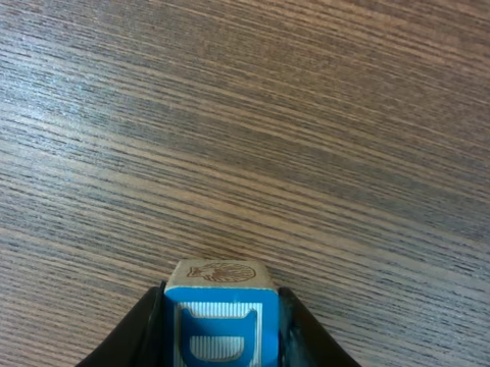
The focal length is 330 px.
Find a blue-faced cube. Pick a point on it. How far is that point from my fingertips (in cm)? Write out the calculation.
Where the fingertips would meet: at (220, 304), depth ≈ 9.5 cm
Blue-faced cube: at (221, 307), depth ≈ 8.2 cm
Forward = object depth − fingertip depth = 8.2 − 9.5 = -1.3 cm
Right of the fingertips ≈ 0.0 cm
Down from the fingertips ≈ -0.4 cm
Straight-line distance = √(forward² + right² + down²) = √((-1.3)² + 0.0² + (-0.4)²) = 1.4 cm
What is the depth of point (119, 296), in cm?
11.7
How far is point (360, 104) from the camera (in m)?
0.117
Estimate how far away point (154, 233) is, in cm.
11.7
